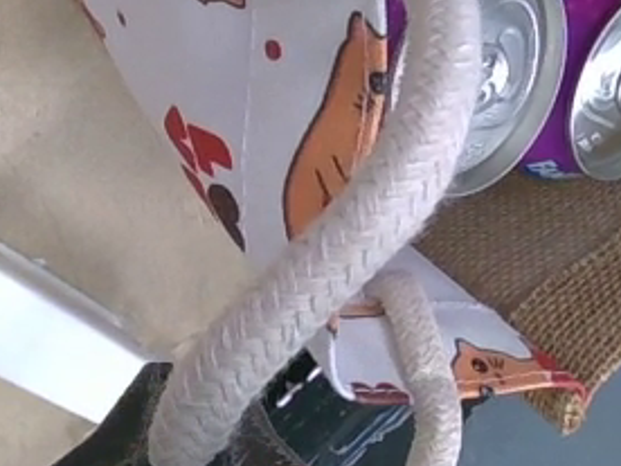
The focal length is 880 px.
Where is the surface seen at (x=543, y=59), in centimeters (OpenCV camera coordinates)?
(5.3, -4.0, 20.5)

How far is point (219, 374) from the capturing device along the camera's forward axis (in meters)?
0.095

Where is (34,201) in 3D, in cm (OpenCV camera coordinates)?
(-8.7, -1.0, 27.1)

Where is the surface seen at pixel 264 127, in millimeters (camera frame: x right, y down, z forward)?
(-8, -17, 140)

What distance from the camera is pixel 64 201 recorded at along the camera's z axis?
0.278 meters

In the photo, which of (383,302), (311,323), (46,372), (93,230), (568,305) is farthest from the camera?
(93,230)

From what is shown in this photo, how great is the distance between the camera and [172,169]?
0.300 m

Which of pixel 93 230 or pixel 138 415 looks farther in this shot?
pixel 93 230

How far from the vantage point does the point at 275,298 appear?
0.094m

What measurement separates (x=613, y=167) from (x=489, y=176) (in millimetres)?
54

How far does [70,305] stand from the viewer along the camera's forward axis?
0.257 meters

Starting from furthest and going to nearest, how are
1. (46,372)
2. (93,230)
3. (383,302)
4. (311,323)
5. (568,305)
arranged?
(93,230)
(46,372)
(568,305)
(383,302)
(311,323)

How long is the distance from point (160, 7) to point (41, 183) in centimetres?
13.9

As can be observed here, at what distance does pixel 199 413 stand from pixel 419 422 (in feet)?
0.320

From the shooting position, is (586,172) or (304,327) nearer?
(304,327)

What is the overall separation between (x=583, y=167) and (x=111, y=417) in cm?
16.3

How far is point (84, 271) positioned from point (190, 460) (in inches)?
8.19

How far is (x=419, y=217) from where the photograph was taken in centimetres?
9.4

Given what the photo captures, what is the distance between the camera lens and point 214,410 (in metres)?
0.096

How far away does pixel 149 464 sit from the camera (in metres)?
0.096

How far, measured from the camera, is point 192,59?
14.7cm

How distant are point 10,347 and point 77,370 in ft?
0.081

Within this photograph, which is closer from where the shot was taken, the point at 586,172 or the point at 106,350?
the point at 586,172
